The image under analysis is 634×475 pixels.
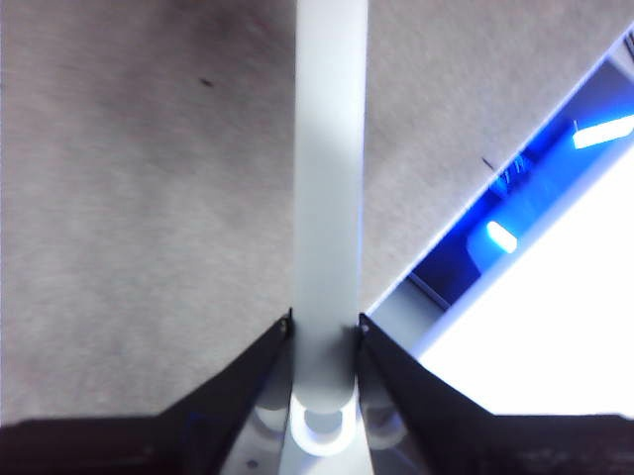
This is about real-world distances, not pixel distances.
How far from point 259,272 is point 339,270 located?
15.7 cm

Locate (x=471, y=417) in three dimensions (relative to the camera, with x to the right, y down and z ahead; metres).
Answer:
(0.023, 0.028, 0.071)

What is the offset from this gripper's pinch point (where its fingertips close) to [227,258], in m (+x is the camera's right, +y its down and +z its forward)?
(-0.056, -0.015, 0.129)

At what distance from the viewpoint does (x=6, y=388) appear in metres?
0.290

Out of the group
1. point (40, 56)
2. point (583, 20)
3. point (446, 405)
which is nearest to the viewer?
point (446, 405)

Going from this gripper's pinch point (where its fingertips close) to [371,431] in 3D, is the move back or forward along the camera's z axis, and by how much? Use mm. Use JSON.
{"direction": "back", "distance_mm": 26}

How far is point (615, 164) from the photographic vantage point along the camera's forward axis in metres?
0.236

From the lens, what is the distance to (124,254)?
26.7 centimetres

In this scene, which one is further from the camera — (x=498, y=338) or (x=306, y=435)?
(x=498, y=338)

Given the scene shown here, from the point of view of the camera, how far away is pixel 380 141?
0.790ft

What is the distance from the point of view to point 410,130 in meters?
0.238

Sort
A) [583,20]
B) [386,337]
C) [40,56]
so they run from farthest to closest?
1. [40,56]
2. [583,20]
3. [386,337]

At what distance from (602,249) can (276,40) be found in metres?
0.206

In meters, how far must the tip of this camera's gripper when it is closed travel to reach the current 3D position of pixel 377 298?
0.128

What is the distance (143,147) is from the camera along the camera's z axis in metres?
0.254

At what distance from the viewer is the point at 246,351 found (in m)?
0.105

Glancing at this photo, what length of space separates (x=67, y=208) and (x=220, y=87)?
11.6 cm

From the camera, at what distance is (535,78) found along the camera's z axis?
228mm

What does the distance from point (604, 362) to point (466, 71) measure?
17.9 cm

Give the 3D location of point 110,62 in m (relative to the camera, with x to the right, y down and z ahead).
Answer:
(-0.117, -0.096, 0.247)

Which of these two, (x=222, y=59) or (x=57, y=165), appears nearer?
(x=222, y=59)

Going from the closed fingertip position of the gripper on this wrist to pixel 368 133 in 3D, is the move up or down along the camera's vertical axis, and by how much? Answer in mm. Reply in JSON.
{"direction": "up", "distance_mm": 83}

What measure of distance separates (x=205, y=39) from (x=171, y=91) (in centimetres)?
3.3

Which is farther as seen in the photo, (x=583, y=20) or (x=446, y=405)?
(x=583, y=20)

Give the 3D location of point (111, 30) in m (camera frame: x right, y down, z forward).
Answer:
(-0.115, -0.112, 0.244)

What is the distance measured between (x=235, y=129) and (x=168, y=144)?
3.9 cm

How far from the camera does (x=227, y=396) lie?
8.5 centimetres
